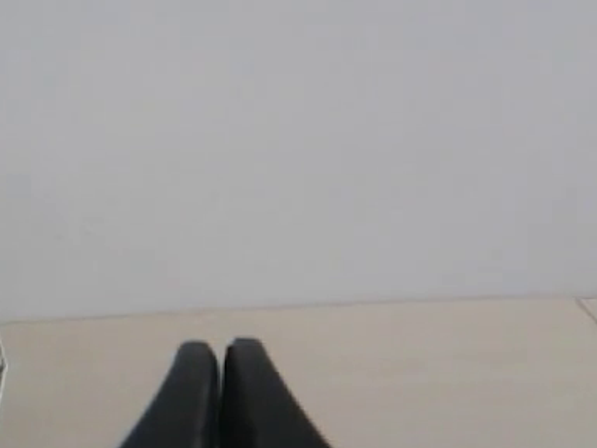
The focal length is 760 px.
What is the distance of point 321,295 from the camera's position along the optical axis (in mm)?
778

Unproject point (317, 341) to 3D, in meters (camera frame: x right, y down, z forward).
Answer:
(0.017, 0.109, 0.722)

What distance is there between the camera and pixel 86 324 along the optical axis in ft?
2.444

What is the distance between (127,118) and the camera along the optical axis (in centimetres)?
67.6

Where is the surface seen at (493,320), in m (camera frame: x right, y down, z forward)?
(0.186, 0.092, 0.762)

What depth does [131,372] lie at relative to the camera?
26.45 inches

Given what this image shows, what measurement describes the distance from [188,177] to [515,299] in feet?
1.152

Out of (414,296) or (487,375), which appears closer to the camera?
(487,375)

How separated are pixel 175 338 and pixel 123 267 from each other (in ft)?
0.285

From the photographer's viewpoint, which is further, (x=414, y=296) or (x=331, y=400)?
(x=414, y=296)

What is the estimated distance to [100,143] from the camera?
0.682 m

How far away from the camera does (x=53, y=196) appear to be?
696 mm

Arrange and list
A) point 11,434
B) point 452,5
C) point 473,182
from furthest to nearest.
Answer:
point 473,182, point 452,5, point 11,434

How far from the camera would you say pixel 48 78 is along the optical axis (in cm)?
65.1

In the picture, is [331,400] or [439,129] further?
[439,129]

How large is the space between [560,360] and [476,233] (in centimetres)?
14.0

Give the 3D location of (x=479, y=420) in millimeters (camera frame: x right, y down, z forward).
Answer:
(140, 153, 625)

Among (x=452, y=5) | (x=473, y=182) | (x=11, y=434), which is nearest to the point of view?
(x=11, y=434)

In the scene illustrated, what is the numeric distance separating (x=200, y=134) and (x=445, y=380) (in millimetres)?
302

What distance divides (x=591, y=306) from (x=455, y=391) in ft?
0.703

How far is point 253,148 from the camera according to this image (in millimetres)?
704

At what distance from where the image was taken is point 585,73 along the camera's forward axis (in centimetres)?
71.6

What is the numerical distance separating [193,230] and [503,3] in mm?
345
